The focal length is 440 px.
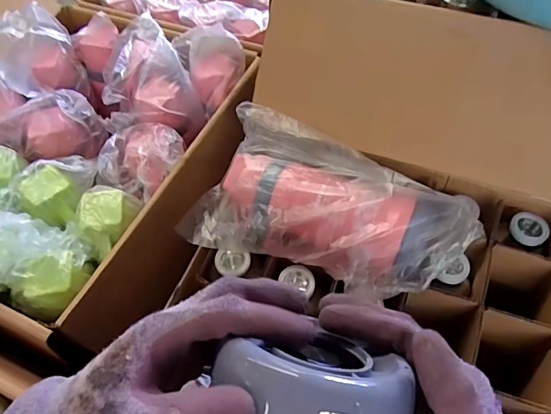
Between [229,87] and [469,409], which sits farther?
[229,87]

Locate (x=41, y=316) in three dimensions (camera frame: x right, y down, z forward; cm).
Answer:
(-31.6, 14.8, 59.6)

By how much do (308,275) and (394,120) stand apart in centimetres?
29.0

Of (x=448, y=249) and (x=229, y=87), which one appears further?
(x=229, y=87)

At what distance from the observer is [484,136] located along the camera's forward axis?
0.681 metres

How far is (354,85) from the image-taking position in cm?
70.9

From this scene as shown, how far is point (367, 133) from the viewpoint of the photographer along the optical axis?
73.3cm

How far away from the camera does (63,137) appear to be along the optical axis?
0.769m

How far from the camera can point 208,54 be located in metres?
0.777

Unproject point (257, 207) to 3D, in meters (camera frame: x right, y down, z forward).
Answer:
(-0.025, 0.000, 0.632)

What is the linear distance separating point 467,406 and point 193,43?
729 millimetres

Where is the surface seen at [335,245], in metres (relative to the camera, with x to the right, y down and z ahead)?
(0.076, 0.049, 0.563)

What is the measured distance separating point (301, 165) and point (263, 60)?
179 millimetres

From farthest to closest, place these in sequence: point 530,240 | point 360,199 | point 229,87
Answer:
point 229,87 > point 530,240 > point 360,199

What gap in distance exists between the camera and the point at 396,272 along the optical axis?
55.5 cm

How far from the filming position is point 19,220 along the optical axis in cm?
58.9

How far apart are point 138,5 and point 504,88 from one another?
28.69 inches

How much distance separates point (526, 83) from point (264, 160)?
388 mm

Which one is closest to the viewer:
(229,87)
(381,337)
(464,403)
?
(464,403)

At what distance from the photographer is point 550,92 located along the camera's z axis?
613 mm

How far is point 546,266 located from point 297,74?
47.0 cm

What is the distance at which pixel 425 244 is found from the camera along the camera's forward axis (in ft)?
1.820

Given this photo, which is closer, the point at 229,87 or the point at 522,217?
the point at 522,217
